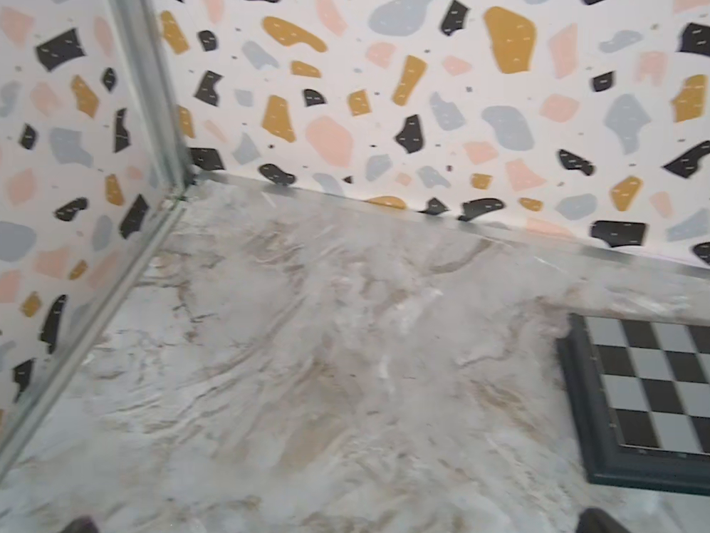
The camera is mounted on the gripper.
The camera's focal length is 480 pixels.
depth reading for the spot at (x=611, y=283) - 493mm
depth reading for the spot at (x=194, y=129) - 575mm
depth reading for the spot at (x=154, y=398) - 392mm
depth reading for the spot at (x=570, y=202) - 531mm
